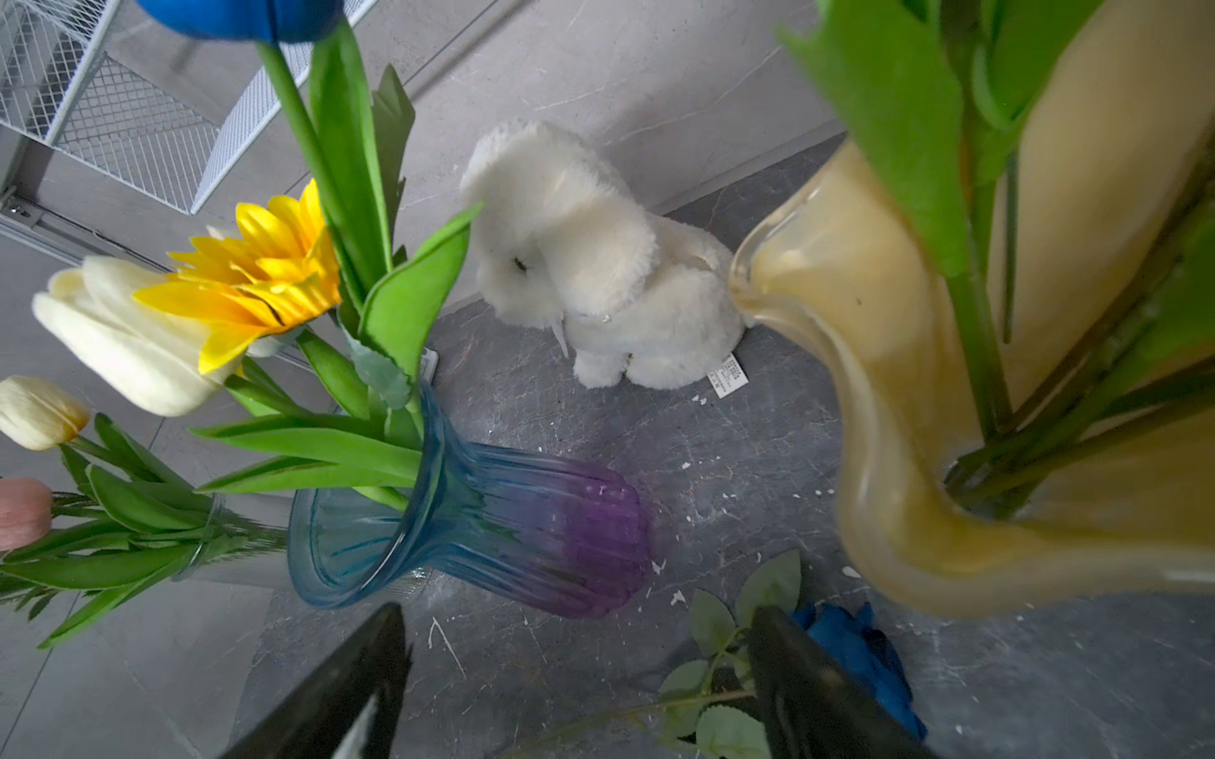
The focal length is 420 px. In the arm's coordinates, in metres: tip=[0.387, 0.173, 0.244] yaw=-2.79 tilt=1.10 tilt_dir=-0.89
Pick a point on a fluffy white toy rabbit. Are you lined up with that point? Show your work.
Fluffy white toy rabbit: at (592, 270)
Going straight down, the gripper lands at: (785, 644)
Error right in the image: about -0.030 m
Error up in the image: about 0.157 m
Image right, in the arm's axes = (cos(yaw), sin(yaw)) = (cos(-2.79), sin(-2.79)) = (-0.939, -0.344)
Image up, in the arm's axes = (-sin(yaw), cos(yaw)) = (0.344, -0.939)
Move = error right * image right + error up * image up = -0.030 * (-0.939, -0.344) + 0.157 * (0.344, -0.939) = (0.082, -0.137) m
Goal = tip + move = (0.387, 0.173) + (0.082, -0.137) = (0.469, 0.036) m
Distance to move = sqrt(0.082^2 + (-0.137)^2) = 0.160 m
Lined up (within 0.02 m)? 0.160 >= 0.02, so no
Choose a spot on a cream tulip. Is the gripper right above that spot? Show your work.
Cream tulip: at (141, 346)
Going straight down, the gripper lands at: (785, 644)
Error right in the image: about -0.092 m
Error up in the image: about 0.058 m
Image right, in the arm's axes = (cos(yaw), sin(yaw)) = (cos(-2.79), sin(-2.79)) = (-0.939, -0.344)
Image up, in the arm's axes = (-sin(yaw), cos(yaw)) = (0.344, -0.939)
Move = error right * image right + error up * image up = -0.092 * (-0.939, -0.344) + 0.058 * (0.344, -0.939) = (0.106, -0.023) m
Goal = tip + move = (0.387, 0.173) + (0.106, -0.023) = (0.493, 0.150) m
Distance to move = sqrt(0.106^2 + (-0.023)^2) = 0.108 m
Lined up (within 0.02 m)? 0.108 >= 0.02, so no
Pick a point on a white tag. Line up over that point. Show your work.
White tag: at (728, 377)
Going straight down, the gripper lands at: (785, 644)
Error right in the image: about -0.004 m
Error up in the image: about 0.175 m
Image right, in the arm's axes = (cos(yaw), sin(yaw)) = (cos(-2.79), sin(-2.79)) = (-0.939, -0.344)
Image up, in the arm's axes = (-sin(yaw), cos(yaw)) = (0.344, -0.939)
Move = error right * image right + error up * image up = -0.004 * (-0.939, -0.344) + 0.175 * (0.344, -0.939) = (0.064, -0.163) m
Goal = tip + move = (0.387, 0.173) + (0.064, -0.163) = (0.451, 0.010) m
Distance to move = sqrt(0.064^2 + (-0.163)^2) = 0.175 m
Lined up before the move (within 0.02 m)? 0.175 >= 0.02, so no
